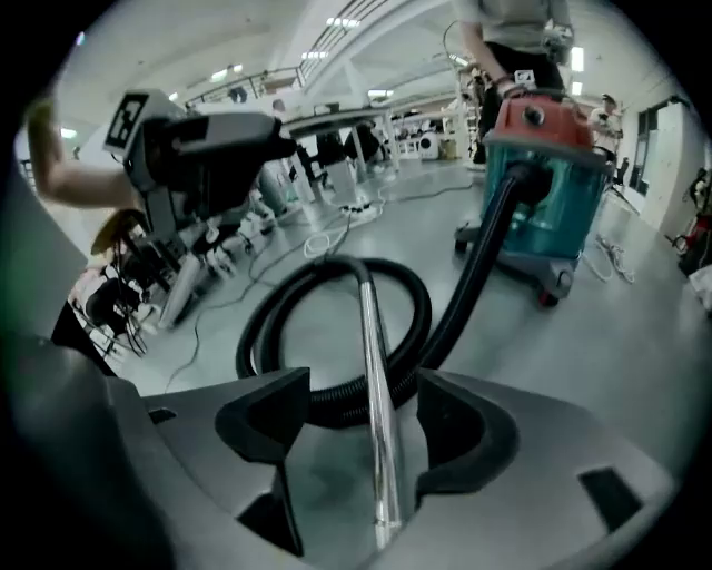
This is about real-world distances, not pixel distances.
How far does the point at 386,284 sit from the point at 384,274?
42 mm

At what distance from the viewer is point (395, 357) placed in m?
0.291

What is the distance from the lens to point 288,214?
4.671 ft

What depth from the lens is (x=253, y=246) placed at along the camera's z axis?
3.469ft

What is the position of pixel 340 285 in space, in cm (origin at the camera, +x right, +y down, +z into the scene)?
(-6.5, -0.4, 53.9)

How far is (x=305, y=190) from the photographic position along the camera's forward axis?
4.992 ft

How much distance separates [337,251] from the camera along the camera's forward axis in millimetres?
716

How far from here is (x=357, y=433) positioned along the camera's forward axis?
0.822 feet

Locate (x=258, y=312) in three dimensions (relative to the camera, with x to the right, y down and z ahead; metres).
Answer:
(-0.321, 0.080, 0.476)

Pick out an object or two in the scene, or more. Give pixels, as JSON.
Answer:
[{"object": "vacuum", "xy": [535, 184]}]

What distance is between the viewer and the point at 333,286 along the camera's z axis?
0.546 meters

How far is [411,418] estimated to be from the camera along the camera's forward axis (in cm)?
25.2
